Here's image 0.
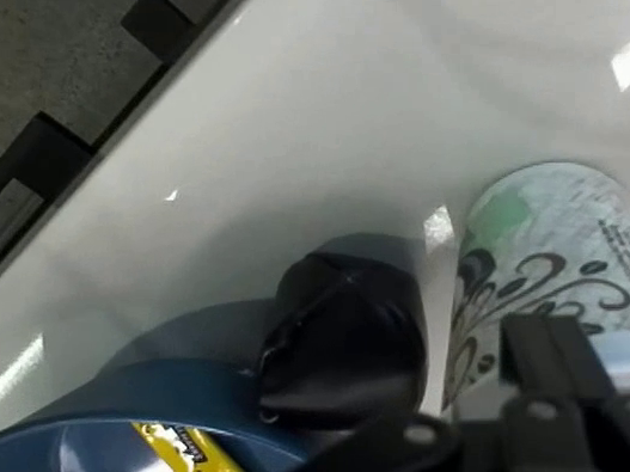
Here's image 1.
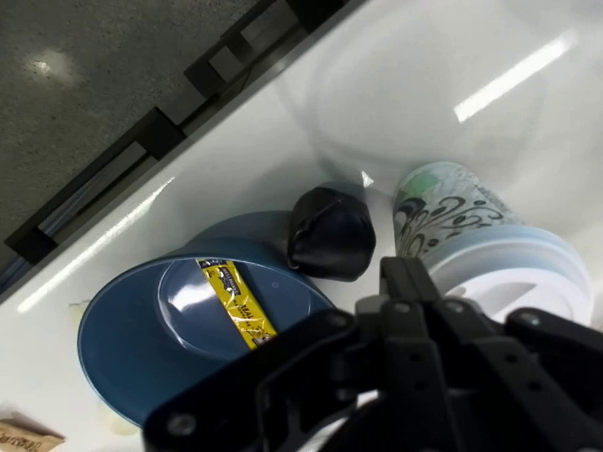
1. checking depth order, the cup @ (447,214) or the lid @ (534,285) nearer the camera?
The lid.
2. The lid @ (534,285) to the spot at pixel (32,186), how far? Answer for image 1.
Approximately 1297 mm.
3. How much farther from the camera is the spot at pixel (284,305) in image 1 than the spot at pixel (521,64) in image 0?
89 mm.
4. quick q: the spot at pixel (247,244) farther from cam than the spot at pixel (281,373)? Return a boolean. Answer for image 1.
True
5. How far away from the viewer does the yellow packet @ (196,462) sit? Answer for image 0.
Approximately 331 mm.
